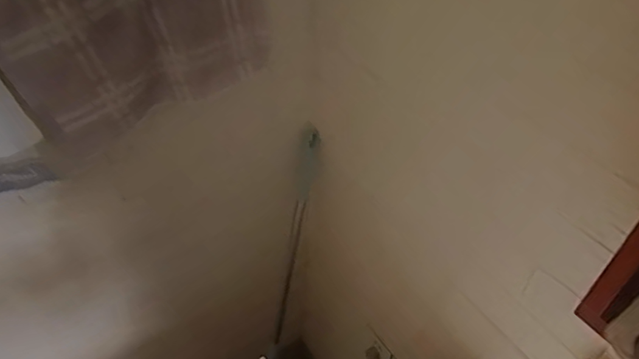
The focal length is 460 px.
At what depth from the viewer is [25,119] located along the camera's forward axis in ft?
1.734

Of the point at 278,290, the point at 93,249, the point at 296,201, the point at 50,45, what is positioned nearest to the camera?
the point at 50,45

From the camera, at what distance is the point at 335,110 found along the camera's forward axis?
862mm

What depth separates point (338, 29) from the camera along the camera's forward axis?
0.787 meters

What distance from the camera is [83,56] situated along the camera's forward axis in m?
0.533

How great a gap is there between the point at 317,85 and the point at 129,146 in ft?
1.120

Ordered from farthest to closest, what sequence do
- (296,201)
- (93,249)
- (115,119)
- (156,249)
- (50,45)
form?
(296,201)
(156,249)
(93,249)
(115,119)
(50,45)

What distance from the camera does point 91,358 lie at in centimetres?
91.1

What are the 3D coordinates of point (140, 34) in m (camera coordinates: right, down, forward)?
(-0.217, -0.176, 0.558)

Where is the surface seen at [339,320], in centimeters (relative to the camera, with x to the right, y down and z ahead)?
(4.3, 31.5, 103.6)

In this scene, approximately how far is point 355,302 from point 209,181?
432 millimetres

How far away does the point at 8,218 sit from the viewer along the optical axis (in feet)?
2.096

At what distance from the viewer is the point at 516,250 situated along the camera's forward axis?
2.890 ft

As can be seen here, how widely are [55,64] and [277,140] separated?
388 mm

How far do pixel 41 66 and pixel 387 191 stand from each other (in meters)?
0.627

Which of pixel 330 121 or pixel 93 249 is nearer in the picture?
pixel 93 249

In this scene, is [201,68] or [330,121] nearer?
[201,68]

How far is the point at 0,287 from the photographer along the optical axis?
70.9cm

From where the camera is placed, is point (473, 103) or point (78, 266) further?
point (473, 103)

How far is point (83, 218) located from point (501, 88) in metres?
0.732

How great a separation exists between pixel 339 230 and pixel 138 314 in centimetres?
43.9

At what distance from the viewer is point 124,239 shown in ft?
2.514

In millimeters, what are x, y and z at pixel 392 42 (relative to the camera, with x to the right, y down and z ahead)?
(125, -236, 808)
